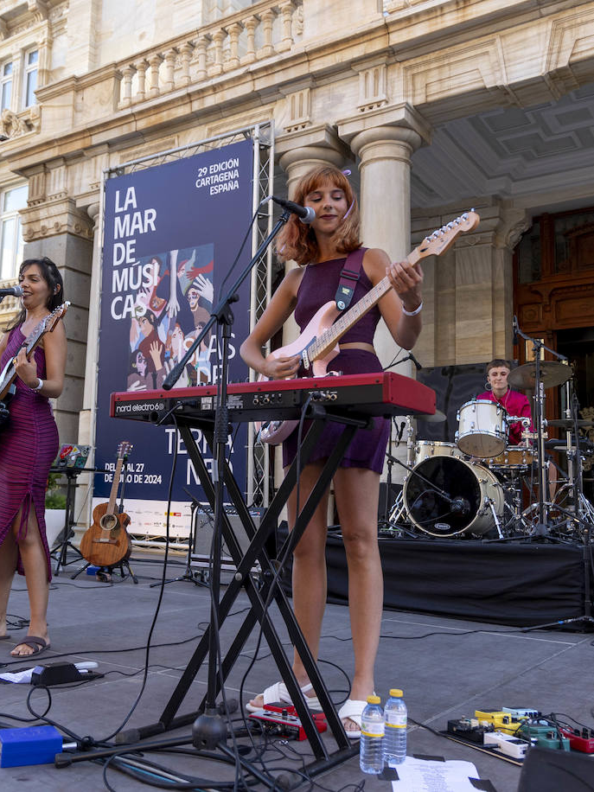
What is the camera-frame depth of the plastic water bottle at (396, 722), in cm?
223.8
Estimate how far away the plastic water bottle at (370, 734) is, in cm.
215.8
